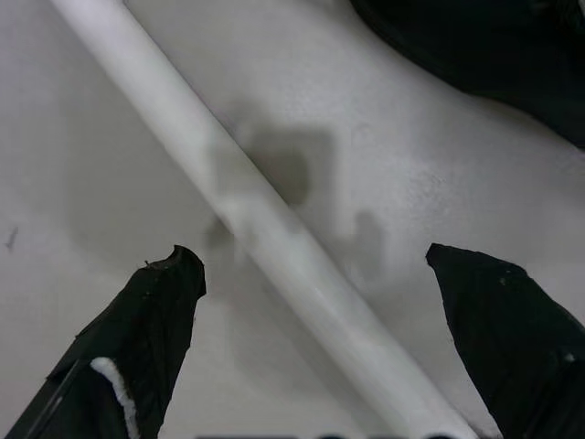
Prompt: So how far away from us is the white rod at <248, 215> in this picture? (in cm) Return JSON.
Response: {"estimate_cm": 15.3}

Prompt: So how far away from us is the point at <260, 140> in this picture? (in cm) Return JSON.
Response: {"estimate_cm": 17.0}

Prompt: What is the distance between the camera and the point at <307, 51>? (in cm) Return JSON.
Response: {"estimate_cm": 16.5}

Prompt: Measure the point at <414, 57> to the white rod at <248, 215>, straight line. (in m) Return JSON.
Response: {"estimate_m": 0.099}

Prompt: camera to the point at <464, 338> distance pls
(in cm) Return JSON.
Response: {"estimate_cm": 8.5}

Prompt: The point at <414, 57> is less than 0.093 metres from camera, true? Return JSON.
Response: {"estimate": false}

